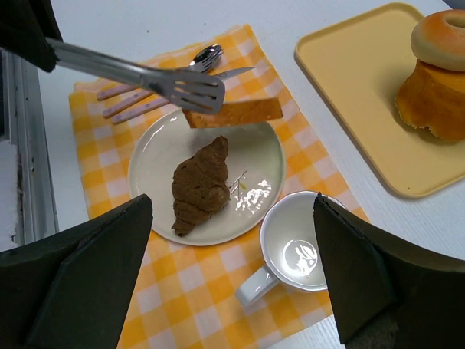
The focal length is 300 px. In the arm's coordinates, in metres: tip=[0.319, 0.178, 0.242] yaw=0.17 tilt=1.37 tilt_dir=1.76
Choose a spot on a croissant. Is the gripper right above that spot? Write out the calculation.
Croissant: at (201, 183)
Spot straight below the gripper: (251, 273)
Error right in the image ≈ -0.055 m
Error up in the image ≈ 0.089 m
Image right, in the arm's axes = (cos(yaw), sin(yaw)) = (cos(0.17), sin(0.17)) = (0.986, 0.169)
Image up, in the arm's axes = (-sin(yaw), cos(yaw)) = (-0.169, 0.986)
Move = error right · image right + error up · image up = -0.055 · (0.986, 0.169) + 0.089 · (-0.169, 0.986) = (-0.069, 0.078) m
Target = tip + move = (0.319, 0.178) + (-0.069, 0.078) = (0.250, 0.256) m
Length of the move = √((-0.069)² + 0.078²) = 0.104 m
Lined up (within 0.02 m)? 0.104 ≥ 0.02, so no
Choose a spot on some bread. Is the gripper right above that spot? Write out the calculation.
Bread: at (234, 113)
Spot straight below the gripper: (251, 273)
Error right in the image ≈ -0.015 m
Error up in the image ≈ 0.152 m
Image right, in the arm's axes = (cos(yaw), sin(yaw)) = (cos(0.17), sin(0.17)) = (0.986, 0.169)
Image up, in the arm's axes = (-sin(yaw), cos(yaw)) = (-0.169, 0.986)
Move = error right · image right + error up · image up = -0.015 · (0.986, 0.169) + 0.152 · (-0.169, 0.986) = (-0.040, 0.147) m
Target = tip + move = (0.319, 0.178) + (-0.040, 0.147) = (0.279, 0.325) m
Length of the move = √((-0.040)² + 0.147²) = 0.152 m
Lined up (within 0.02 m)? 0.152 ≥ 0.02, so no
